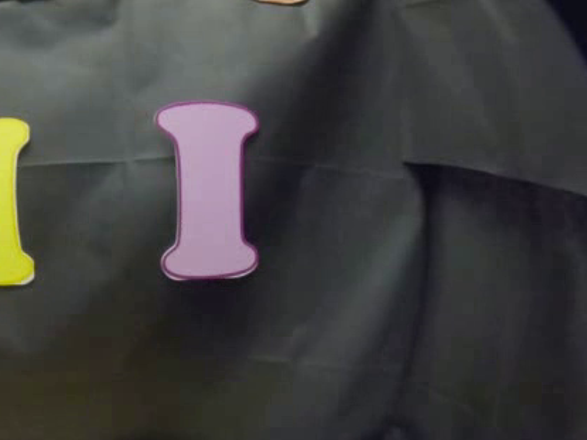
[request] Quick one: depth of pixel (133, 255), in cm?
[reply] 73.3 centimeters
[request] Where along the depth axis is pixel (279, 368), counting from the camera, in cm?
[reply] 82.0 centimeters
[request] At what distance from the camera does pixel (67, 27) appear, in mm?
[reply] 767 millimeters
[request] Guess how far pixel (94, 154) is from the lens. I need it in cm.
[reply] 73.4 centimeters
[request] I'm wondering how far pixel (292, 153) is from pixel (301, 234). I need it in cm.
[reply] 16.5 centimeters
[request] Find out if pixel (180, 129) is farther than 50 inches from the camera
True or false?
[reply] false
